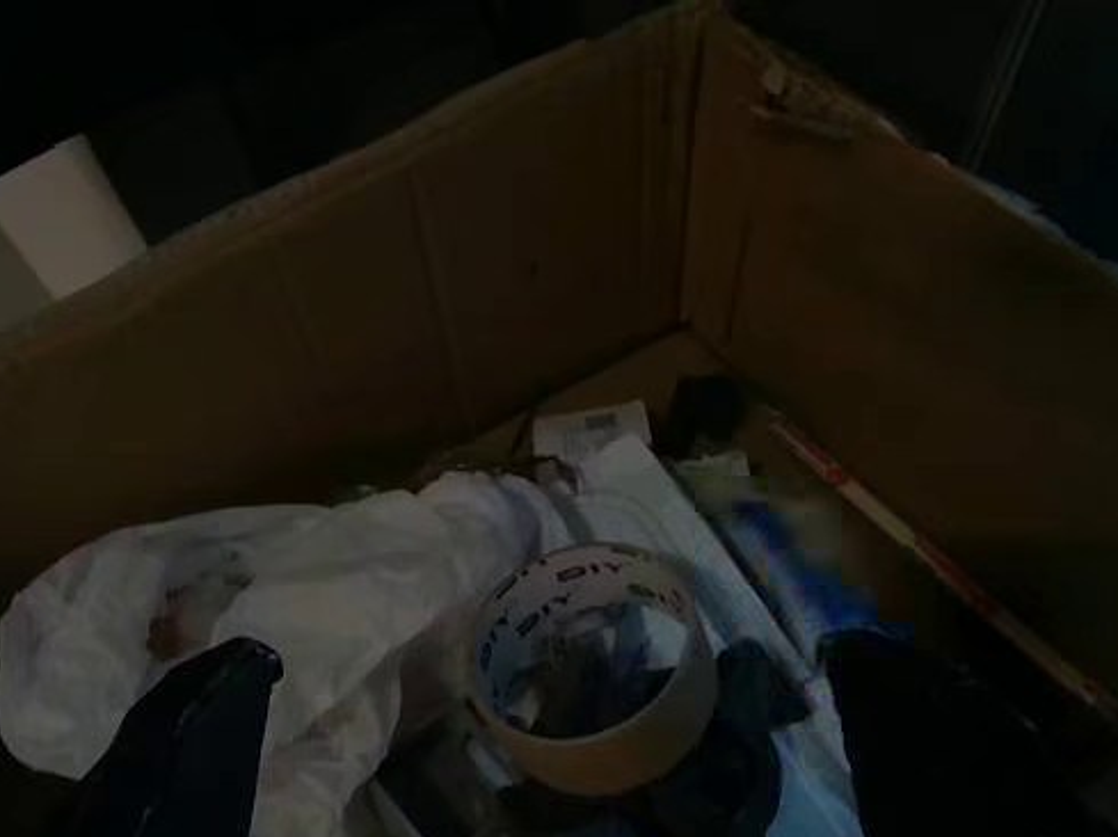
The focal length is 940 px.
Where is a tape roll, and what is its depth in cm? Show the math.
Position in the image: (575, 582)
Endpoints: (592, 545), (592, 794)
Apparent span = 794 - 545 = 249 px
Real span ≈ 8.0 cm
Distance from the camera = focal length × real span / apparent span = 940 × 8.0 / 249 = 30.2 cm
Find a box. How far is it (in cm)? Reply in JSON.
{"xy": [661, 200], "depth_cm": 39.7}
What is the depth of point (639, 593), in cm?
31.2
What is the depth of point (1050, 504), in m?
0.327
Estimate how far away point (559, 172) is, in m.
0.357
